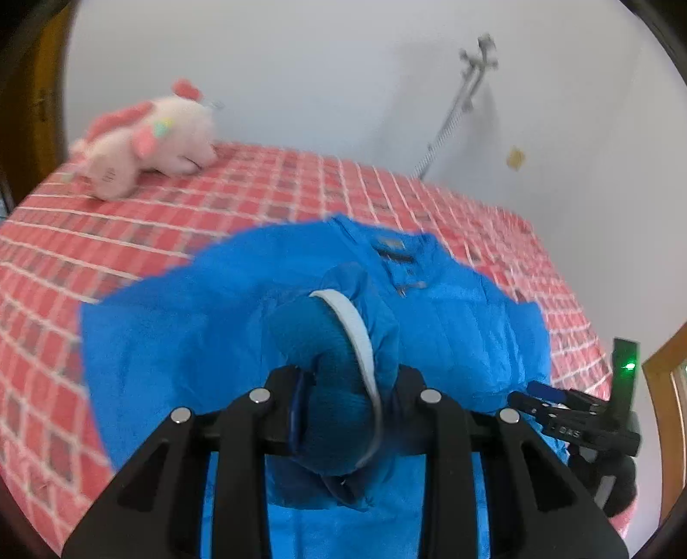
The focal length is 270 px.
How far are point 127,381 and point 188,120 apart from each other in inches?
16.95

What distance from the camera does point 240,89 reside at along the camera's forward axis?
75.0cm

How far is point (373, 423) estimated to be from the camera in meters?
0.085

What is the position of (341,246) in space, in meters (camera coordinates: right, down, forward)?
(-0.003, -0.043, 0.341)

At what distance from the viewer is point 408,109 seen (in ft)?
2.769

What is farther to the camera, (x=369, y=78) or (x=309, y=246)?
(x=369, y=78)

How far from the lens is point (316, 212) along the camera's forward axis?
0.423m

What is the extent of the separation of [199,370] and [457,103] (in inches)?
38.25

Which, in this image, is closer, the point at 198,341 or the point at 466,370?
the point at 198,341

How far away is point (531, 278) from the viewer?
1.693 ft

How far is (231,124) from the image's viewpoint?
0.850 m

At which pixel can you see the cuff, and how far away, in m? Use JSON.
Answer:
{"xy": [335, 366], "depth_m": 0.091}

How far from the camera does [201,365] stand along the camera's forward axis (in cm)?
18.3

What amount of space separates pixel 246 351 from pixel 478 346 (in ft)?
0.897

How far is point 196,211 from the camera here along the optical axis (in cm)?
34.6

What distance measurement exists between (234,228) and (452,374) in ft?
1.099

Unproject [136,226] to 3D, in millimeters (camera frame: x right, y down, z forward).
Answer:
(-298, -78, 291)
